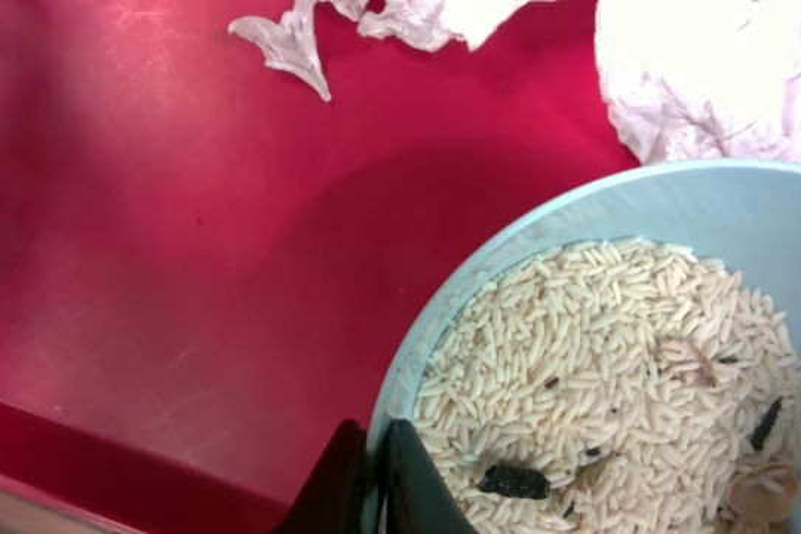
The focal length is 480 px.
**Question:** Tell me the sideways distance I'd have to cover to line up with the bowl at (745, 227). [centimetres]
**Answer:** 7.6 centimetres right

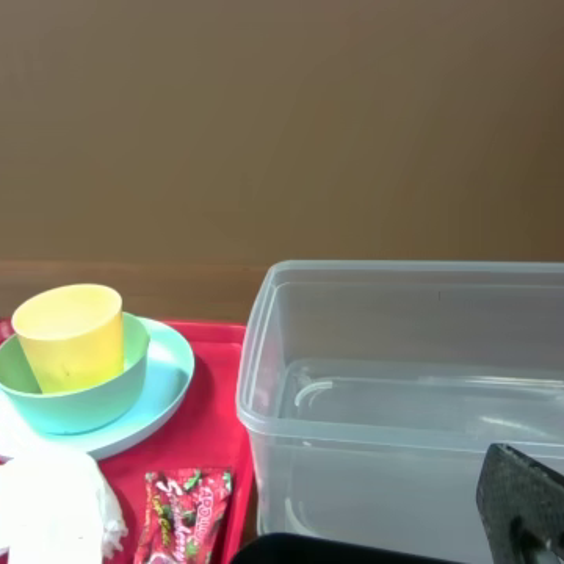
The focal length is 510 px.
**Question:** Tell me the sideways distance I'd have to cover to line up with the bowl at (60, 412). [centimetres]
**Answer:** 11.8 centimetres left

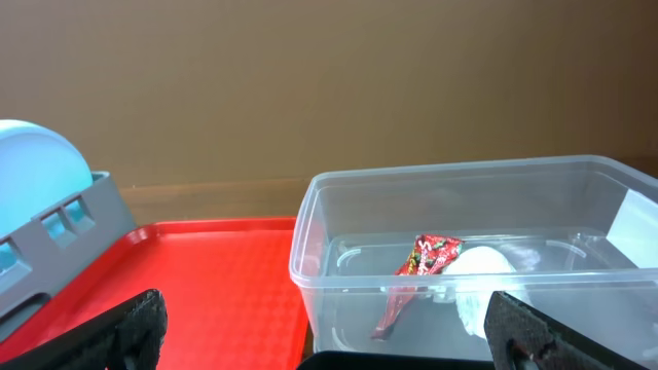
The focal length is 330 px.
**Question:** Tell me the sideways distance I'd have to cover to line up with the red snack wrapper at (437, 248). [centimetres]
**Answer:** 11.3 centimetres right

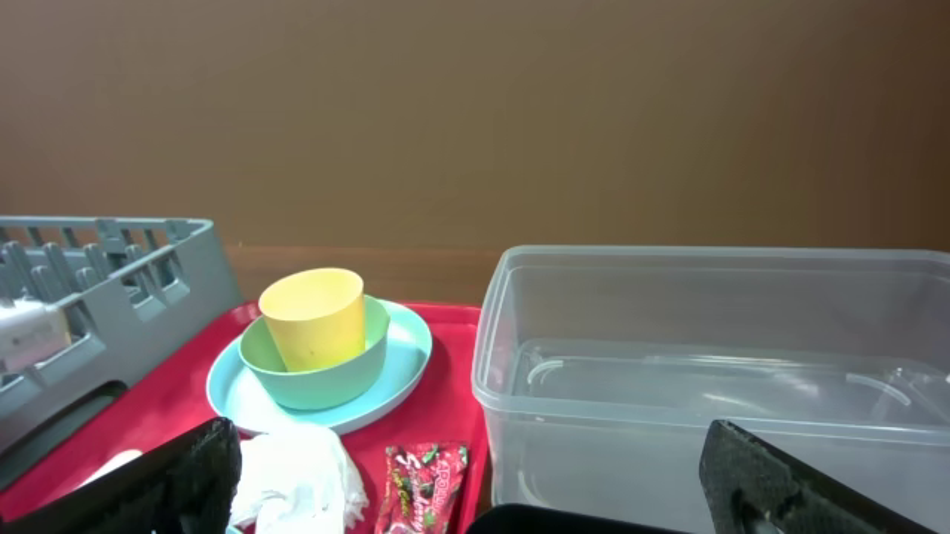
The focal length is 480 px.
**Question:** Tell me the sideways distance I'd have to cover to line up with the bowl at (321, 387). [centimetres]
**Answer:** 10.7 centimetres left

